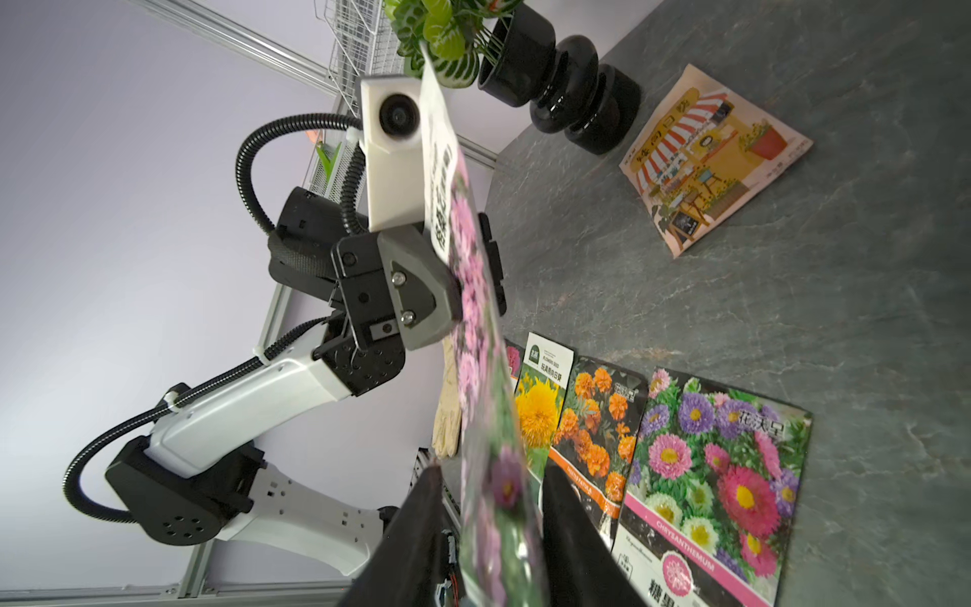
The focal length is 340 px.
> Does the pot located at <526, 47> lie left or right of the jaws?
It's right for the pot located at <526, 47>.
> How would you describe where the beige packet located at <714, 158> is, relative to the fingers, on all three gripper axes, in centimeters? Round it.
Shift 20 cm right, 6 cm up and 25 cm forward.
> Estimate the camera's range to the pot located at <526, 47>. Use centimeters. Round it.
Approximately 35 cm.
> In the image seen by the wrist camera, must the arm shift upward or downward to aim at the pot located at <526, 47>?
That's a move up.
